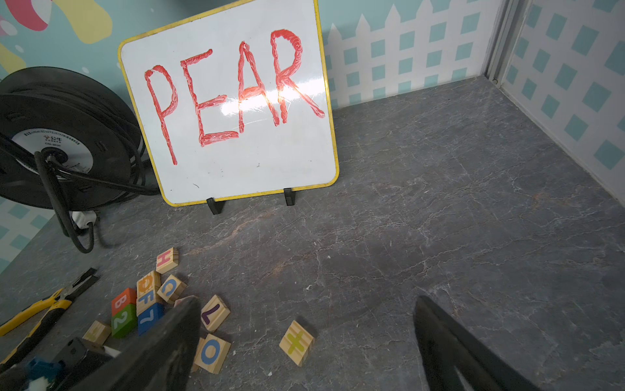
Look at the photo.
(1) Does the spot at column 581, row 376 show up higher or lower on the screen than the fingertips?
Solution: Lower
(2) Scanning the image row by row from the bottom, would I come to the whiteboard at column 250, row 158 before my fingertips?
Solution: No
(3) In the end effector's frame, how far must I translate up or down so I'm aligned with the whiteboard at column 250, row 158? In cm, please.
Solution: Down 3.9cm
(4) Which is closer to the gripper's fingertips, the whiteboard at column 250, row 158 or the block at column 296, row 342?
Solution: The block
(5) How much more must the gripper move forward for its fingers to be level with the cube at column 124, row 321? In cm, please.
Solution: 14.1cm
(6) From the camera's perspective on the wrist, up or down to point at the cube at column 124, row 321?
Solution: Down
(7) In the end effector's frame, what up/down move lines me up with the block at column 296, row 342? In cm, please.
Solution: Down 16.6cm
